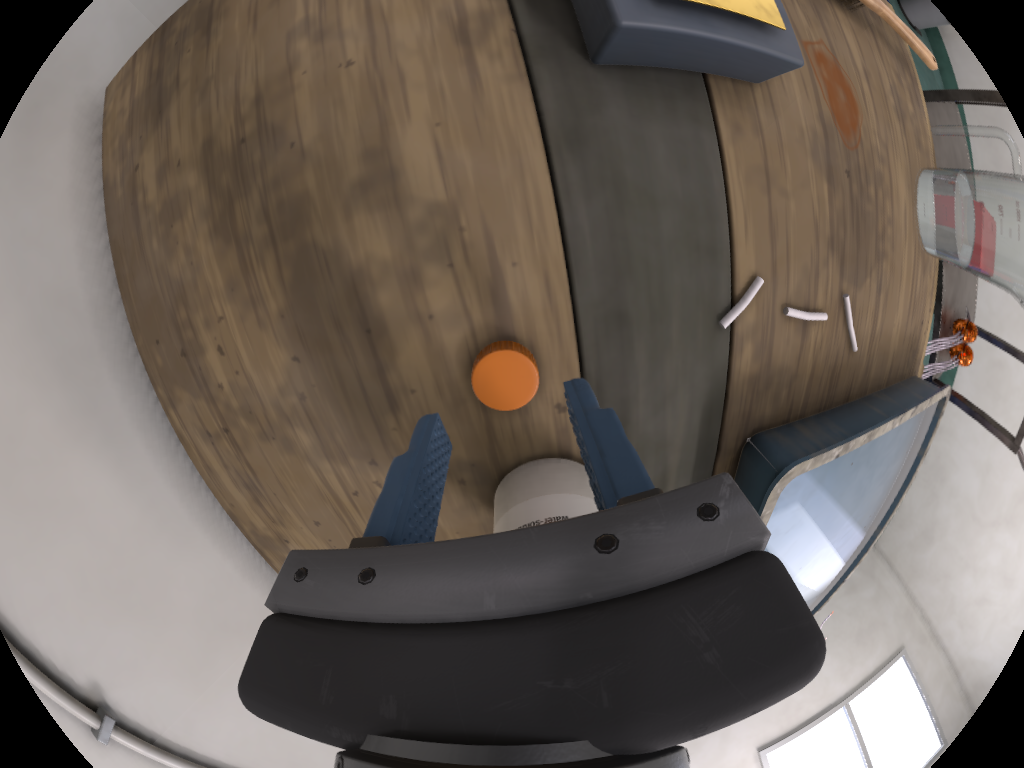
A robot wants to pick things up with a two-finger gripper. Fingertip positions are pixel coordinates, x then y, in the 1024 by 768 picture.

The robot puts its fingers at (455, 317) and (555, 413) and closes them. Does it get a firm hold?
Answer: Yes

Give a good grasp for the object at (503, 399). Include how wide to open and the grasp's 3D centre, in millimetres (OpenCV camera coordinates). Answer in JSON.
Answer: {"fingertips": [[455, 372], [555, 370]], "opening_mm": 59, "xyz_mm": [-4, -7, 200]}

